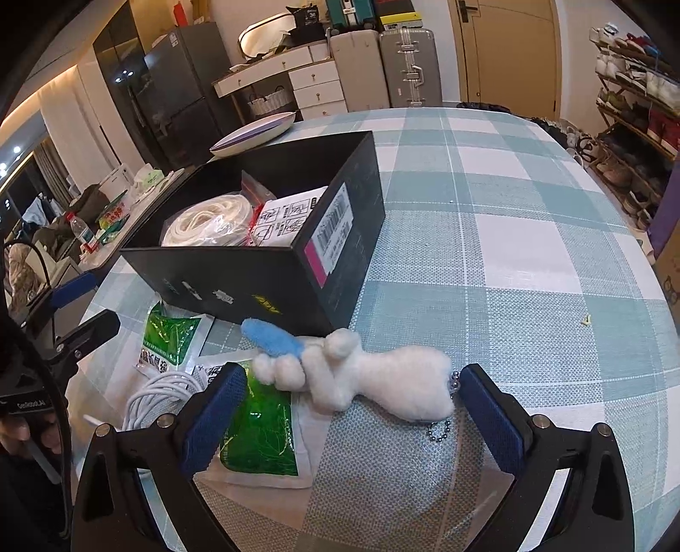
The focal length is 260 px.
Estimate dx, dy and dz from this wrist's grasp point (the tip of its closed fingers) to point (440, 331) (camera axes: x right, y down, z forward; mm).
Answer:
(47, -16, 8)

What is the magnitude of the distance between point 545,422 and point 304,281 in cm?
10.1

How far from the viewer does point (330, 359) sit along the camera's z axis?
0.109 m

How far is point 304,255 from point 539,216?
0.203 meters

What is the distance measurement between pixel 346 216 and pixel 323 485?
5.21 inches

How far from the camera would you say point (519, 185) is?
0.205 meters

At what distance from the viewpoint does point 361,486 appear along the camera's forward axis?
3.77 inches

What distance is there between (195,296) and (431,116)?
45.4 cm

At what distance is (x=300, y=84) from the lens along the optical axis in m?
1.357

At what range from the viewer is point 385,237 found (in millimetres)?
190

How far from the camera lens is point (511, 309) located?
134 mm

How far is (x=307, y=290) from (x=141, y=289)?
0.256m

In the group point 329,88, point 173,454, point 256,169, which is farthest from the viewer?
point 329,88

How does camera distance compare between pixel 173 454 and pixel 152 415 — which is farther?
pixel 152 415

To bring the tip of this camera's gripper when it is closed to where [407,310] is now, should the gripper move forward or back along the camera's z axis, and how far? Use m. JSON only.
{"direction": "forward", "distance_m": 0.020}

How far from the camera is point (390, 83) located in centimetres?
126.7

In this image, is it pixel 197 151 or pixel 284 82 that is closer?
pixel 284 82

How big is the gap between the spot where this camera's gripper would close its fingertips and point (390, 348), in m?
0.022

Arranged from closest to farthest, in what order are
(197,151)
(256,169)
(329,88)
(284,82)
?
(256,169)
(329,88)
(284,82)
(197,151)

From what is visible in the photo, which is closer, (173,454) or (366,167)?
(173,454)

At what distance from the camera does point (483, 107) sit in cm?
86.7

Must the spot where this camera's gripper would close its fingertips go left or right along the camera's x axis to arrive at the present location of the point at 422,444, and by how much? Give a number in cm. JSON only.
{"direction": "right", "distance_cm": 3.1}

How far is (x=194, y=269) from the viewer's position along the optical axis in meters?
0.120

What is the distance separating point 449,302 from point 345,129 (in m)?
0.377

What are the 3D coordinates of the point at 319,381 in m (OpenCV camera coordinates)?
(-0.015, 0.038, 0.109)

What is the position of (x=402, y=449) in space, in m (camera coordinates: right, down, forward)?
(0.023, 0.071, 0.104)

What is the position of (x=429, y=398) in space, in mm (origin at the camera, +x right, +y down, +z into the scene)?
(32, 44, 101)
